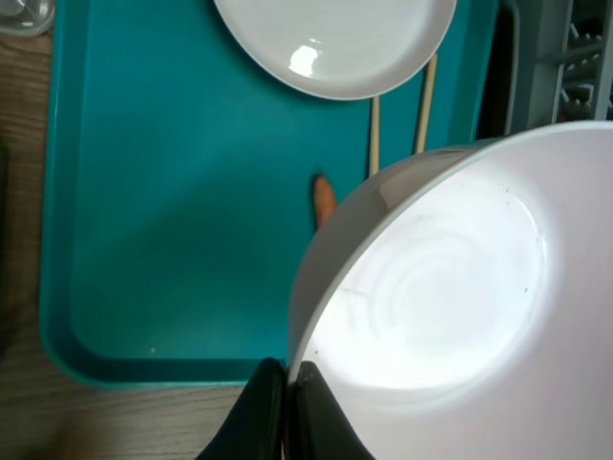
What's the range from the camera to point (231,157)?
Options: 48mm | 88mm | 159mm | 288mm
288mm
Of the two, point (60,390) and point (452,203), which is closest to the camera?
Options: point (452,203) | point (60,390)
point (452,203)
By what amount is point (162,184) deeper than point (434,440)?
Options: 27mm | 46mm | 137mm | 80mm
137mm
